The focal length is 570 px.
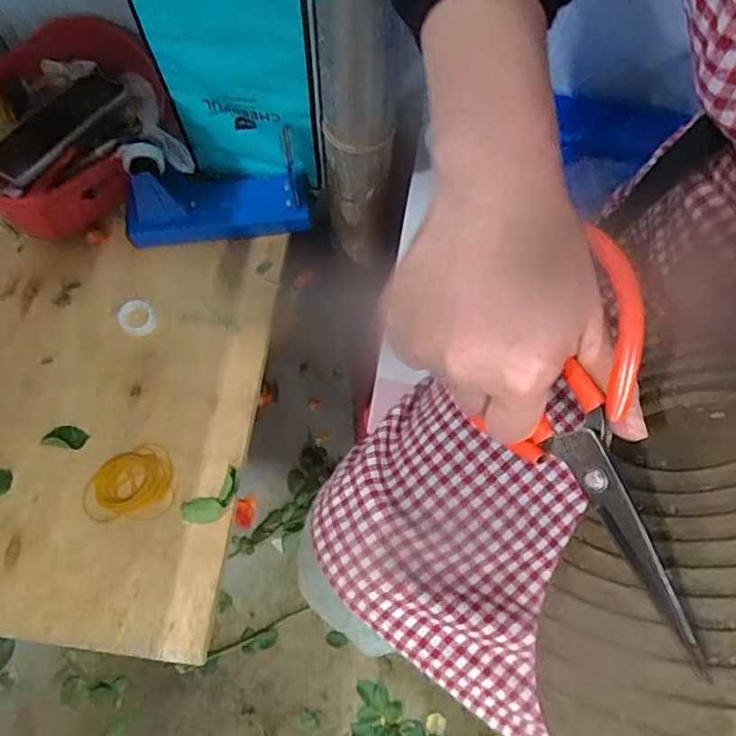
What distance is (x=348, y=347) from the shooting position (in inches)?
36.86

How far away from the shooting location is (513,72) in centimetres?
22.0

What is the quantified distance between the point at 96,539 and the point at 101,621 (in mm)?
74

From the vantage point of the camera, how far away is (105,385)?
60.4 cm

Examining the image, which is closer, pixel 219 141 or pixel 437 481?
pixel 437 481

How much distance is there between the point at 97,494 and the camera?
56.6cm

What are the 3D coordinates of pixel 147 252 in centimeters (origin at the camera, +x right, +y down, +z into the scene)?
(-25.2, -13.2, 64.7)

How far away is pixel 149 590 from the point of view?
1.769ft

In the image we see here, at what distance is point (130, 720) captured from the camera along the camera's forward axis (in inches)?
30.30

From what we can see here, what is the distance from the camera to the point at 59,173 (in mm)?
562

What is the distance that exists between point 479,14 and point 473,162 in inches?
2.26

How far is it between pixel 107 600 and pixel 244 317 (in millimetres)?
308

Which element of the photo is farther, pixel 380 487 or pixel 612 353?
pixel 380 487

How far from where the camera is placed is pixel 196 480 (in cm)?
57.6

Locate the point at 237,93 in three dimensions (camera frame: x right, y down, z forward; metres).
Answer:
(-0.125, -0.263, 0.543)

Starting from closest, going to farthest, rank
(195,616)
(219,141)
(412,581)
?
1. (412,581)
2. (195,616)
3. (219,141)

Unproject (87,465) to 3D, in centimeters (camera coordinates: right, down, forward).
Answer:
(-28.5, 9.9, 57.6)

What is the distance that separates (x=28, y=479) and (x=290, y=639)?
438 millimetres

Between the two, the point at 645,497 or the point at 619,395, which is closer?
the point at 619,395

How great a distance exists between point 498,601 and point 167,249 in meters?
0.508

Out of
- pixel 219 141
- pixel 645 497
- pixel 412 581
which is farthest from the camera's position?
pixel 219 141

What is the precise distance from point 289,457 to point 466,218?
0.731 m

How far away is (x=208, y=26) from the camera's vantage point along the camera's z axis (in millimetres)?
472
